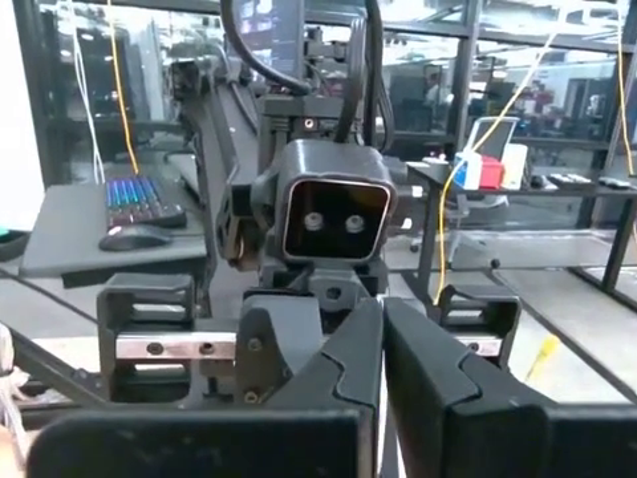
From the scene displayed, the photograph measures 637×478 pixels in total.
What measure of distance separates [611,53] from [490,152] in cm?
222.7

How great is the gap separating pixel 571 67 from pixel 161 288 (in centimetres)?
425.7

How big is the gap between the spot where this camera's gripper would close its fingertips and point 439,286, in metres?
2.832

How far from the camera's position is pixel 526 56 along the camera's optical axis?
11.252ft

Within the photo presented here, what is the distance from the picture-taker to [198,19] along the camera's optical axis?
3141mm

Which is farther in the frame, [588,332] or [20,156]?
[20,156]

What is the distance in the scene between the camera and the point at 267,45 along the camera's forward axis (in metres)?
0.982

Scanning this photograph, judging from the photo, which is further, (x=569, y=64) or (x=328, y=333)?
(x=569, y=64)

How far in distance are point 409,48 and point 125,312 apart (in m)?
3.663

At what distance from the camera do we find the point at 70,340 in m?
0.653

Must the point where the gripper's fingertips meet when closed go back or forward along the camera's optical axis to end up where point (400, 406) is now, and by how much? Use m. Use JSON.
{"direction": "back", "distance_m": 0.026}

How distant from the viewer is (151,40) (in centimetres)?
312.9

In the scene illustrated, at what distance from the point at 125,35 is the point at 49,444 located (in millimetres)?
3622

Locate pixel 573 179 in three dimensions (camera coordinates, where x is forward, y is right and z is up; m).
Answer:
(2.310, 1.433, 0.331)

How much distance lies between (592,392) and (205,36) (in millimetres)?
3288

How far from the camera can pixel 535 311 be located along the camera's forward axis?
256.3 cm

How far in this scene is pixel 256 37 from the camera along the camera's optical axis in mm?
1012

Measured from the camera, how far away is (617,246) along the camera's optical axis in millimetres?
2748

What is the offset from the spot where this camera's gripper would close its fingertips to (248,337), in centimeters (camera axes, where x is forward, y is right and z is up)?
(5.7, -4.4, -1.9)

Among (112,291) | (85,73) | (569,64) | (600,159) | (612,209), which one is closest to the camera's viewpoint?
(112,291)

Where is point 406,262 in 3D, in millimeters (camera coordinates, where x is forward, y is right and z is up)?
(3217, 672, -176)

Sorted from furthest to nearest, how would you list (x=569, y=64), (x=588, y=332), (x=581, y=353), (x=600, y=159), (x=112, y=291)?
(x=600, y=159), (x=569, y=64), (x=588, y=332), (x=581, y=353), (x=112, y=291)

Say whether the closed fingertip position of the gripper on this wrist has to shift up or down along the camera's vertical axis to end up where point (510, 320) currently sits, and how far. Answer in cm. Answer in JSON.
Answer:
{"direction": "down", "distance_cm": 2.0}

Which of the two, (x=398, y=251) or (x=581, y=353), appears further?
(x=398, y=251)

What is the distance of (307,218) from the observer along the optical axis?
0.612 feet

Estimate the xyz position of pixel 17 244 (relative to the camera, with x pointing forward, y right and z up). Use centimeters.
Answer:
(298.4, -200.5, -4.1)

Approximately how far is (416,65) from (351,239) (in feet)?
11.885
